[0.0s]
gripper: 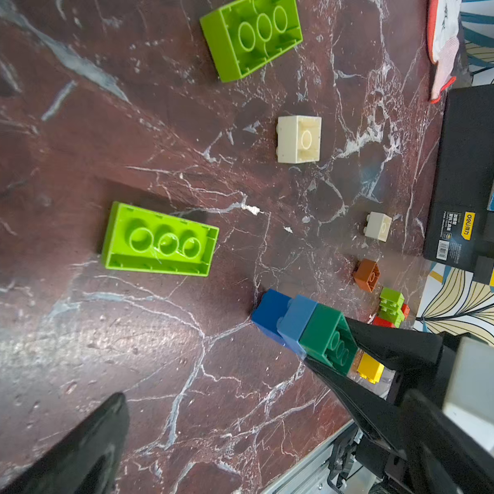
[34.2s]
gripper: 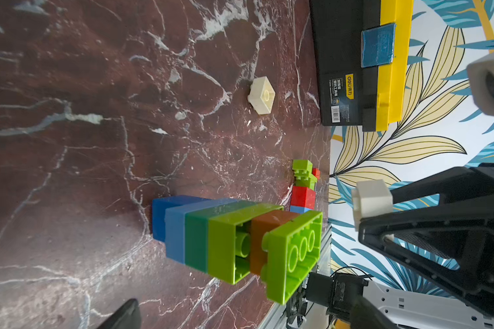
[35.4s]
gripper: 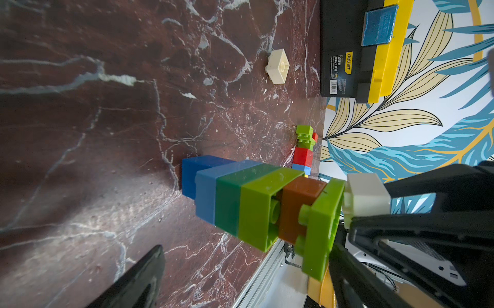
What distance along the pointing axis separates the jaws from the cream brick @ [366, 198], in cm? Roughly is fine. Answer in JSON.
{"value_cm": 2}
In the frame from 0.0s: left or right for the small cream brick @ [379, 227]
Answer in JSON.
{"value": "right"}
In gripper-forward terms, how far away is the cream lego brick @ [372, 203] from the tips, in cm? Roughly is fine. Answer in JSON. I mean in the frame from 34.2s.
{"value_cm": 6}
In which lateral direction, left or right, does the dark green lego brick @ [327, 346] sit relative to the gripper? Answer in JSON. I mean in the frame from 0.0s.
{"value": "right"}
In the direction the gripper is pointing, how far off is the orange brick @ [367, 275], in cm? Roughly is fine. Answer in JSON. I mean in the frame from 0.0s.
{"value_cm": 25}
